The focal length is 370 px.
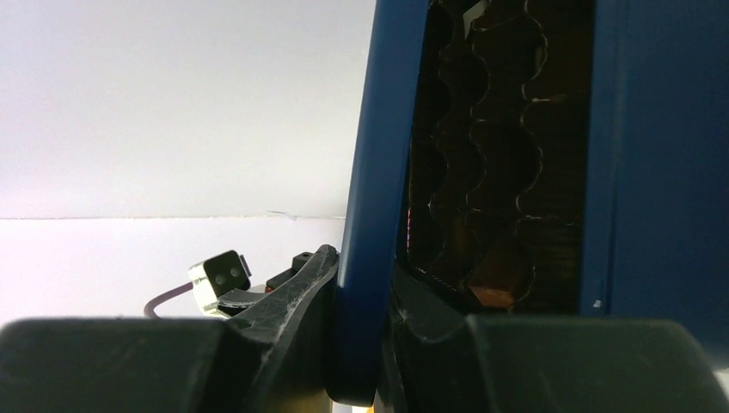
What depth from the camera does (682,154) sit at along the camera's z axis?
0.099 m

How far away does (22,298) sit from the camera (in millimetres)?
762

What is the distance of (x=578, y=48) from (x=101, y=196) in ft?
2.702

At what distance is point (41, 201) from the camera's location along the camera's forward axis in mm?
721

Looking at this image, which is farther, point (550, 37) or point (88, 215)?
point (88, 215)

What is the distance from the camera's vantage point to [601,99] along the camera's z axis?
0.100 m

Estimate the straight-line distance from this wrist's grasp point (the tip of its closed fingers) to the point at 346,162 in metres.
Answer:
0.489

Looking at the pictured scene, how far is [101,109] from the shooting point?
0.439 m

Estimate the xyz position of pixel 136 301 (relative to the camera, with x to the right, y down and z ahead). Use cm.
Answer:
(-48.8, 20.7, 80.1)

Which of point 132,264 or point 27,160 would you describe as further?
point 132,264

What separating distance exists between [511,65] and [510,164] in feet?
0.151

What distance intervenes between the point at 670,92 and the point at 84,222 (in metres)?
1.012

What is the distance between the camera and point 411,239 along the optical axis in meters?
0.266

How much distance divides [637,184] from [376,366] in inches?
3.27

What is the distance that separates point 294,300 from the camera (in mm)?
87

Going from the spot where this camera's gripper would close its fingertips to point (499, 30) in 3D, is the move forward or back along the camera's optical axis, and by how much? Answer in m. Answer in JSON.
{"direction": "forward", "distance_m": 0.024}

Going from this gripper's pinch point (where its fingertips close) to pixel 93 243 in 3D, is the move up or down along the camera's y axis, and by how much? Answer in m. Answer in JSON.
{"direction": "down", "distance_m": 0.066}

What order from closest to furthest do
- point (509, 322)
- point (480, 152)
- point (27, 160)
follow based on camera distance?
point (509, 322) < point (480, 152) < point (27, 160)

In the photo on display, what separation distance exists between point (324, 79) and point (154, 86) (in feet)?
0.608

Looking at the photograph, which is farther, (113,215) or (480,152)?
(113,215)

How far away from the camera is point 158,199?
0.744m

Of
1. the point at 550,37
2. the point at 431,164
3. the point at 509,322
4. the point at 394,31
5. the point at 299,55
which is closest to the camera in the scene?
the point at 509,322

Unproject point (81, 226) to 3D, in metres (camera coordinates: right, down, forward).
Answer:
(-0.624, 0.046, 0.821)

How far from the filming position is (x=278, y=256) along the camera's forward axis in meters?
0.888

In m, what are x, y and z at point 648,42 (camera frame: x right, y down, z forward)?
(0.076, -0.043, 0.097)

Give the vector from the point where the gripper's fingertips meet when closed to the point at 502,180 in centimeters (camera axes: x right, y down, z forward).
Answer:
(6.8, -3.0, 2.4)

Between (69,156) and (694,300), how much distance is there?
0.701 meters
